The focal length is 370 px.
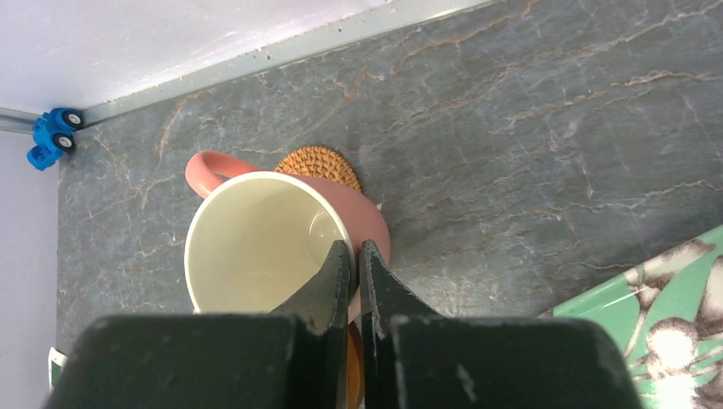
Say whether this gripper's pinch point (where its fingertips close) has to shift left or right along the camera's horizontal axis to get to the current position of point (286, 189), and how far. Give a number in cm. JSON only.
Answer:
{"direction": "left", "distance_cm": 3.2}

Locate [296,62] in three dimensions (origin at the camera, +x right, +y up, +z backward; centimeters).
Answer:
(-5.4, 12.1, -31.0)

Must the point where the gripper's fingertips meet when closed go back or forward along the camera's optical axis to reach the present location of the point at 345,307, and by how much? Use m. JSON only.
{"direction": "back", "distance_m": 0.066}

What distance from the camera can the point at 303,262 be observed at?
20.5 centimetres

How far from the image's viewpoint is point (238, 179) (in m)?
0.150

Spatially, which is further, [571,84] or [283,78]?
[283,78]

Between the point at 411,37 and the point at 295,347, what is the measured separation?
259 mm

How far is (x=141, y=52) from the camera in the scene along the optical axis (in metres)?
0.367

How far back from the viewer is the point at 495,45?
0.736 feet

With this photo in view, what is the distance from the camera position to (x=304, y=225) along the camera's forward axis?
0.668ft

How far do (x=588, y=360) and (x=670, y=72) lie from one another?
0.215 m

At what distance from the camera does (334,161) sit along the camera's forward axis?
27.8 centimetres

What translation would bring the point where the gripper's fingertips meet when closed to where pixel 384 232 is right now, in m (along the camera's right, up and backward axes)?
(0.016, 0.001, -0.071)

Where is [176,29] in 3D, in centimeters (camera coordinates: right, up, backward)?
(-16.2, 15.6, -32.3)

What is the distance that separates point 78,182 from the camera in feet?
1.709

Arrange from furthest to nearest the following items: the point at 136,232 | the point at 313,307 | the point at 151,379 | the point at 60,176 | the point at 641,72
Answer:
the point at 60,176, the point at 136,232, the point at 641,72, the point at 313,307, the point at 151,379

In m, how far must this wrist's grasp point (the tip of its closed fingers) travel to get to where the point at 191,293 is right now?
0.074

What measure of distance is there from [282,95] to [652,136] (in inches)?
10.18

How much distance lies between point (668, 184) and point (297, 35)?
11.50 inches

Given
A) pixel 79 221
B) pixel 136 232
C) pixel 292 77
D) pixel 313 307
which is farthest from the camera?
pixel 79 221

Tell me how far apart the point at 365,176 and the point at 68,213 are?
509 mm

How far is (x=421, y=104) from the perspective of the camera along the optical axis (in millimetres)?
249

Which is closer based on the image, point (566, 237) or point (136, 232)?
point (566, 237)

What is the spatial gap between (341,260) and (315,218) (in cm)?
9.2

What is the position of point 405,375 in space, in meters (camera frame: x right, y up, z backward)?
(0.004, -0.014, -0.031)

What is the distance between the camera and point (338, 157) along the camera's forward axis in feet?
0.907

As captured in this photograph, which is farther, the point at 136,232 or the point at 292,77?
the point at 136,232
